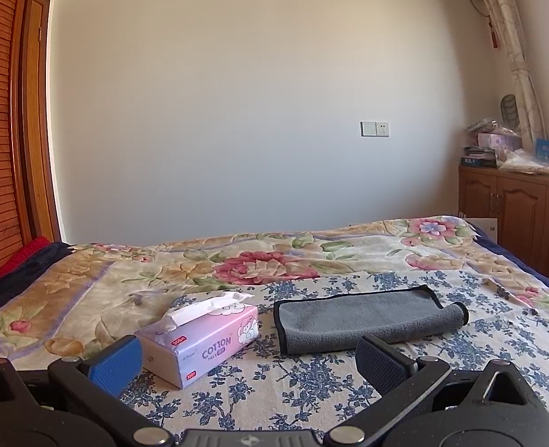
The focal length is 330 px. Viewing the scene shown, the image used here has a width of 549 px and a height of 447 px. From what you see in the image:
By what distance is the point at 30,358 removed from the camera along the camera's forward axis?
37.5cm

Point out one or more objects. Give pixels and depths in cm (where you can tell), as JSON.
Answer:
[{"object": "pink tissue box", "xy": [199, 343], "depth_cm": 33.9}, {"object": "grey towel", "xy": [364, 320]}, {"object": "blue-flowered cloth", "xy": [293, 390], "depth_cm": 31.9}]

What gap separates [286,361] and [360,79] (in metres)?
1.61

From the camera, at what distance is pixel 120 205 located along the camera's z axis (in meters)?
1.65

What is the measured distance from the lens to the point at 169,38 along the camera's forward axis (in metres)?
1.50

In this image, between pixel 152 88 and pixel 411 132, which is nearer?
pixel 152 88

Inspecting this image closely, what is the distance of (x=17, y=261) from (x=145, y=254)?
14.86 inches

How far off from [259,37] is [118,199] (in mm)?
1132

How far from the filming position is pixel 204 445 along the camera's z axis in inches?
2.06

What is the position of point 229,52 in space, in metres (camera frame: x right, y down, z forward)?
(-0.217, -0.890, 1.541)

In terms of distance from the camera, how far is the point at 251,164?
1659mm

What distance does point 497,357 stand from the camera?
1.072 ft

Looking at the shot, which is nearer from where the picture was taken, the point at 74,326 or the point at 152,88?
the point at 74,326

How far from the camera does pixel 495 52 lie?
5.091 ft

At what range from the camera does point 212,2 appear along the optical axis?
4.842 feet

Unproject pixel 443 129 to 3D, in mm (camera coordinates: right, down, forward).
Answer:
(965, -555, 1679)

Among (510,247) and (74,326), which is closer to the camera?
(74,326)

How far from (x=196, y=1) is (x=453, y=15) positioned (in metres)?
1.52
